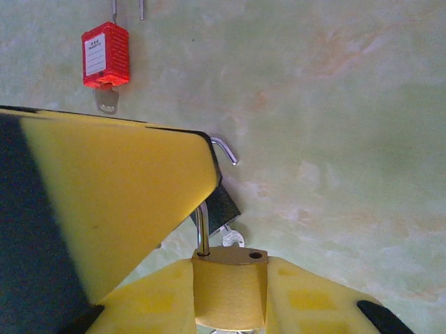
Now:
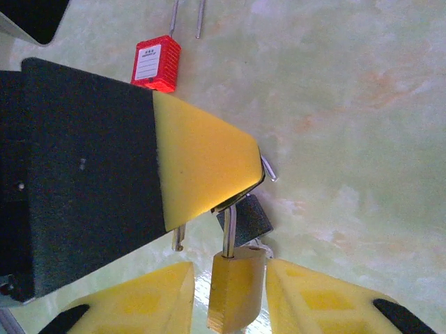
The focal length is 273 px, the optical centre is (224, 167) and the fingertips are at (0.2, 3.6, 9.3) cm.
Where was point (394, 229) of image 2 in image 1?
[356, 202]
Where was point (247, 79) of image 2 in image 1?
[197, 59]
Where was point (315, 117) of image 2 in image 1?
[268, 92]
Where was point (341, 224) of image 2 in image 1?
[305, 202]
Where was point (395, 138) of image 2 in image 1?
[350, 106]
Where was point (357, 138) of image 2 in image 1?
[313, 110]
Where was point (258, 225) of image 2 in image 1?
[226, 210]
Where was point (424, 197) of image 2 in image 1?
[382, 166]
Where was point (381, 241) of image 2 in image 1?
[345, 215]
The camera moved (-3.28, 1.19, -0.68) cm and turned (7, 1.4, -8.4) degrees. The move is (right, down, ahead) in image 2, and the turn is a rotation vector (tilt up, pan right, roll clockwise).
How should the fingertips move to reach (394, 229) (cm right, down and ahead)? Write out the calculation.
In image 1: (356, 202)
Lens distortion: small
Corrected for the turn = (356, 202) rotated by (-7, -1.4, 8.4) degrees = (342, 255)
Shift in x = 342 − 394 = -52 px
Pixels from centre = 342 − 224 = 118 px
Depth = (focal length × move right − pixels from centre × move ahead) ÷ shift = (273 × (-3.28) − 118 × (-0.68)) ÷ (-52) = (-895.44 − (-80.24)) ÷ (-52) = -815.2 ÷ (-52) = 15.7 cm
Right of the camera = (x − centre x) × depth ÷ focal length = (394 − 224) × 15.7 ÷ 273 = 9.8 cm
Down from the camera = (y − centre y) × depth ÷ focal length = (229 − 167) × 15.7 ÷ 273 = 3.6 cm
Offset = (right, down, depth) − fingertips = (9.8, 3.6, 15.7) − (0.2, 3.6, 9.3) = (9.6, 0.0, 6.4) cm
Would closing now pinch that exact spot? no
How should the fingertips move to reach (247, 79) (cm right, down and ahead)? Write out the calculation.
In image 1: (197, 59)
Lens distortion: small
Corrected for the turn = (197, 59) rotated by (-7, -1.4, 8.4) degrees = (205, 93)
Shift in x = 205 − 247 = -42 px
Pixels from centre = 205 − 224 = -19 px
Depth = (focal length × move right − pixels from centre × move ahead) ÷ shift = (273 × (-3.28) − (-19) × (-0.68)) ÷ (-42) = (-895.44 − 12.92) ÷ (-42) = -908.36 ÷ (-42) = 21.6 cm
Right of the camera = (x − centre x) × depth ÷ focal length = (247 − 224) × 21.6 ÷ 273 = 1.8 cm
Down from the camera = (y − centre y) × depth ÷ focal length = (79 − 167) × 21.6 ÷ 273 = -7.0 cm
Offset = (right, down, depth) − fingertips = (1.8, -7.0, 21.6) − (0.2, 3.6, 9.3) = (1.6, -10.6, 12.3) cm
Would closing now pinch that exact spot? no
